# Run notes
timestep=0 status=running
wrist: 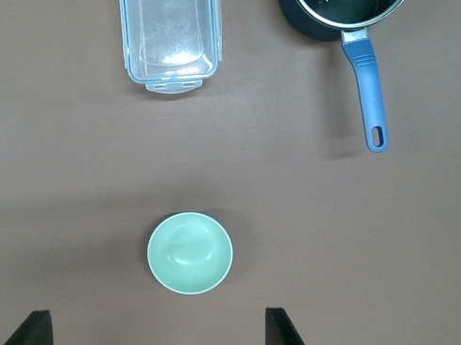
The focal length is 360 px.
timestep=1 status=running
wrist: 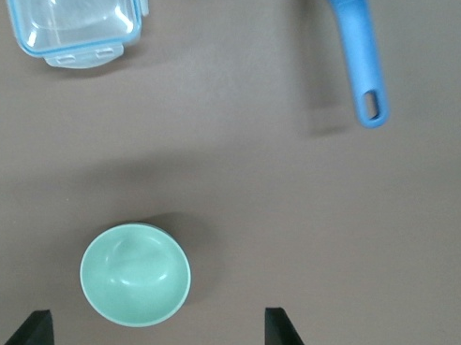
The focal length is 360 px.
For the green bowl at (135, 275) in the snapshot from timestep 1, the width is 14 cm.
